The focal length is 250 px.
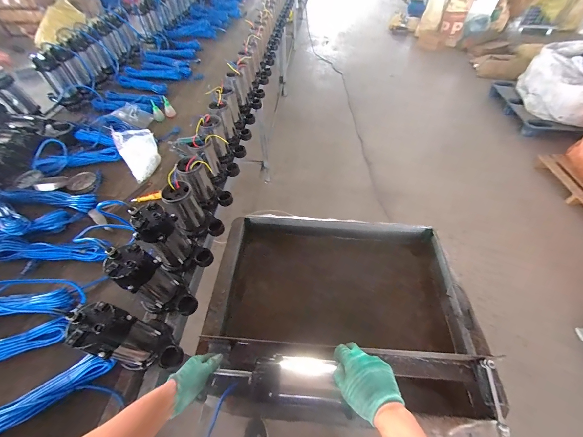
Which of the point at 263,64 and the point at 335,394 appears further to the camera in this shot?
the point at 263,64

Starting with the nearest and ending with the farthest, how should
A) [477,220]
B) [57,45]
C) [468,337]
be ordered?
[468,337], [57,45], [477,220]

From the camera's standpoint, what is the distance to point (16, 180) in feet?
3.531

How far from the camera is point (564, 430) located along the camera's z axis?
4.529 ft

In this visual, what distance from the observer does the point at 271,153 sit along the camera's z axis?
7.573 ft

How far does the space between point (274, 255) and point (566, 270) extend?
2.213m

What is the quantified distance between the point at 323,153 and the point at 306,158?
0.177m

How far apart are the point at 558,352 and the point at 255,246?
190.8 centimetres

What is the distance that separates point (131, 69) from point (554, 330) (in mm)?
3125

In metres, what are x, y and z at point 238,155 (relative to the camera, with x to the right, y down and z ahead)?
(-0.246, -0.293, 1.149)

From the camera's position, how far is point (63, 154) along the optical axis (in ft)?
3.655

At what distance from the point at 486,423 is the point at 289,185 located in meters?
1.919

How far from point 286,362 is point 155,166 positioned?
3.183ft

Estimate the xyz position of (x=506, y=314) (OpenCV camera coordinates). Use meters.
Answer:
(1.371, 0.614, 1.584)

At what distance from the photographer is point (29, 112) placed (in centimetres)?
133.6

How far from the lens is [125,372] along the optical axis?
66.7 cm

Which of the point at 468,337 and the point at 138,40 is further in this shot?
the point at 138,40

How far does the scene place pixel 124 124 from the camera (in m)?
1.303

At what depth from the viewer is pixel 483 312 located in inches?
64.01

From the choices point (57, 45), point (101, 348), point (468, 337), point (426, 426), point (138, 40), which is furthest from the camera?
point (138, 40)

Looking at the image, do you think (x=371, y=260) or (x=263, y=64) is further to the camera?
(x=263, y=64)

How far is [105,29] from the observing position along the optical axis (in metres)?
1.630

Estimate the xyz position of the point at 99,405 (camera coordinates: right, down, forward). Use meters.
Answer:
(-0.566, 0.551, 0.734)
